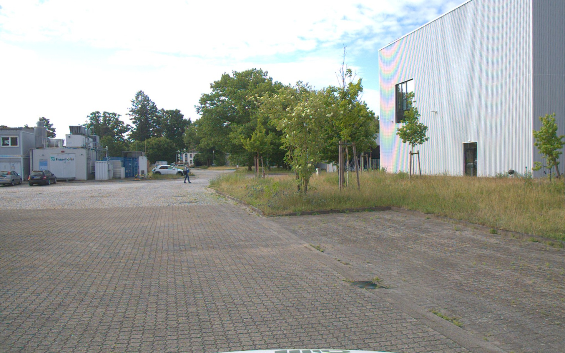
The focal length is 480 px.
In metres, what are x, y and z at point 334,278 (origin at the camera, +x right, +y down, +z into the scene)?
(0.70, 1.50, 7.11)

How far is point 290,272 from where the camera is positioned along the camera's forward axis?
740 centimetres

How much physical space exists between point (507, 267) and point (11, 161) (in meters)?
56.7

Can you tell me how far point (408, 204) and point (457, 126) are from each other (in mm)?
29850

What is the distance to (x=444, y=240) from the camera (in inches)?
386

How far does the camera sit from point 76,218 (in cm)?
1501

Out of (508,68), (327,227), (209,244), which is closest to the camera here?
(209,244)

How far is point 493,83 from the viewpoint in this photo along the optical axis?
123 ft

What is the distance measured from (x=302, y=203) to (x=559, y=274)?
31.1 ft

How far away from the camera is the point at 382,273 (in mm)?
7403

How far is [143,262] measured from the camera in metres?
8.19

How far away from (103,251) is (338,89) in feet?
36.8

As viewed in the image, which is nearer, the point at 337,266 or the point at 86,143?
the point at 337,266

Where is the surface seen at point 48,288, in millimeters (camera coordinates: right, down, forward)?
(-3293, 1516, 6566)

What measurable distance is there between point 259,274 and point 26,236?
679 centimetres

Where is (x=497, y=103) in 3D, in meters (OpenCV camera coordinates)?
(16.40, -5.20, 37.05)

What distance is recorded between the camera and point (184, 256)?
8937 millimetres

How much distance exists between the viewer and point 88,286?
6.60 m

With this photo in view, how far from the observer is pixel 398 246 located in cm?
943

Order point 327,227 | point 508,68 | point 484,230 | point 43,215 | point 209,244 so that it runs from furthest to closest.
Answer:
point 508,68 → point 43,215 → point 327,227 → point 484,230 → point 209,244

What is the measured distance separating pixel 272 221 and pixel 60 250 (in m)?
5.84

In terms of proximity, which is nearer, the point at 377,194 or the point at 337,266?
the point at 337,266

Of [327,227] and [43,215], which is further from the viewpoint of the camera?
[43,215]
